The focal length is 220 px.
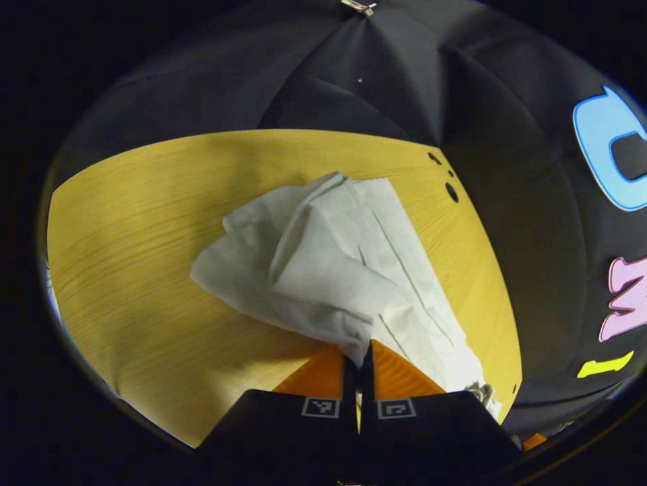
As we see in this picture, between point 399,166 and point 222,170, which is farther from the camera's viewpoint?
point 399,166

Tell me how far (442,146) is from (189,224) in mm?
537

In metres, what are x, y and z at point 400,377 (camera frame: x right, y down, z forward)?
(0.033, 0.073, 0.078)

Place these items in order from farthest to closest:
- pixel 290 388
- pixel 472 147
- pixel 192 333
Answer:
pixel 472 147
pixel 192 333
pixel 290 388

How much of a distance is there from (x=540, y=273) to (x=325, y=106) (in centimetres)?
67.9

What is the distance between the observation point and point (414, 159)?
320 mm

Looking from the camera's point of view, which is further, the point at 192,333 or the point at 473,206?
the point at 473,206

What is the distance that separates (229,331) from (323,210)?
12.4 centimetres

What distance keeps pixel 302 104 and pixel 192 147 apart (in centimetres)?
34.8

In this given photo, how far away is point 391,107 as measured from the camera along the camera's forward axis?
364 mm

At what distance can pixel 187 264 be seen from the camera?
11.5cm

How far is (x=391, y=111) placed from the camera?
1.218 ft

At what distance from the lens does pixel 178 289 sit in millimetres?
107

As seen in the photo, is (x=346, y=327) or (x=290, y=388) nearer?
(x=290, y=388)

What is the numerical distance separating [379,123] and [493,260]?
46.9cm

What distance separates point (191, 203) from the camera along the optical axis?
12.6 centimetres

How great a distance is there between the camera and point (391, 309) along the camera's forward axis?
0.572 feet

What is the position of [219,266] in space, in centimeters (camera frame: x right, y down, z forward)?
(-6.7, 1.6, 12.5)

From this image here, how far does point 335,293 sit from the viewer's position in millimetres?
157

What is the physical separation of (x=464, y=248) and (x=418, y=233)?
0.480 ft

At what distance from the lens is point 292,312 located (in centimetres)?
13.9

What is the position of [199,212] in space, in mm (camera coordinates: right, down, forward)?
(-86, -23, 128)

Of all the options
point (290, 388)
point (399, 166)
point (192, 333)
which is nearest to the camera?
point (290, 388)
